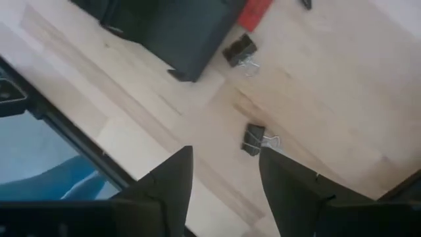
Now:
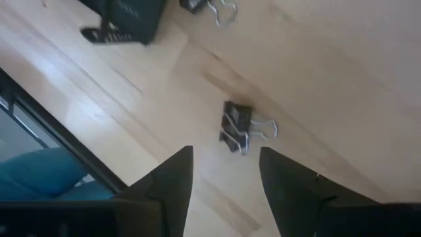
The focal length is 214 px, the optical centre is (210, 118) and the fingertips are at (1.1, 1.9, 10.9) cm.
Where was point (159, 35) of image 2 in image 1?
[203, 77]
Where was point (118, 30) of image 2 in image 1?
[174, 70]
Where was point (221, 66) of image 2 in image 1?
[245, 100]
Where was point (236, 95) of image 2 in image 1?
[254, 119]
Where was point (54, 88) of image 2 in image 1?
[95, 108]
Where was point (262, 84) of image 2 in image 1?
[272, 113]
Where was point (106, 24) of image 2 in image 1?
[166, 65]
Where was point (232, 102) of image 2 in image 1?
[251, 123]
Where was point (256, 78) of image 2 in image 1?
[268, 109]
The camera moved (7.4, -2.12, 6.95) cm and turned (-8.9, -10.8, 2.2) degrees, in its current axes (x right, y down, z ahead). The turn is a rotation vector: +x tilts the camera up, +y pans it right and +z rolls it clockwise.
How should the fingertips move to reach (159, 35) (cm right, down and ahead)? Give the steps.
In image 1: (203, 77)
Lens distortion: small
Corrected for the turn = (203, 77) rotated by (8.9, 10.8, -2.2) degrees = (242, 40)
Parallax in x = 242 - 159 = 83 px
Pixels from centre = 242 - 210 = 32 px
Depth = (focal length * move right - pixels from centre * move ahead) / parallax = (214 * 7.4 - 32 * 6.95) / 83 = (1583.6 - 222.4) / 83 = 1361.2 / 83 = 16.4 cm
Right of the camera = (x - centre x) * depth / focal length = (159 - 210) * 16.4 / 214 = -3.9 cm
Down from the camera = (y - centre y) * depth / focal length = (35 - 118) * 16.4 / 214 = -6.4 cm
Offset = (right, down, depth) - fingertips = (-3.9, -6.4, 16.4) - (1.1, 1.9, 10.9) = (-5.0, -8.3, 5.5) cm
Between the fingers? no
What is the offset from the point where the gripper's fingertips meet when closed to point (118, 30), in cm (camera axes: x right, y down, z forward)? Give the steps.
In image 1: (174, 70)
Lens distortion: small
Corrected for the turn = (174, 70) rotated by (8.9, 10.8, -2.2) degrees = (211, 35)
Parallax in x = 211 - 118 = 93 px
Pixels from centre = 211 - 210 = 1 px
Depth = (focal length * move right - pixels from centre * move ahead) / parallax = (214 * 7.4 - 1 * 6.95) / 93 = (1583.6 - 6.95) / 93 = 1576.65 / 93 = 17.0 cm
Right of the camera = (x - centre x) * depth / focal length = (118 - 210) * 17.0 / 214 = -7.3 cm
Down from the camera = (y - centre y) * depth / focal length = (30 - 118) * 17.0 / 214 = -7.0 cm
Offset = (right, down, depth) - fingertips = (-7.3, -7.0, 17.0) - (1.1, 1.9, 10.9) = (-8.4, -8.9, 6.1) cm
Between the fingers? no
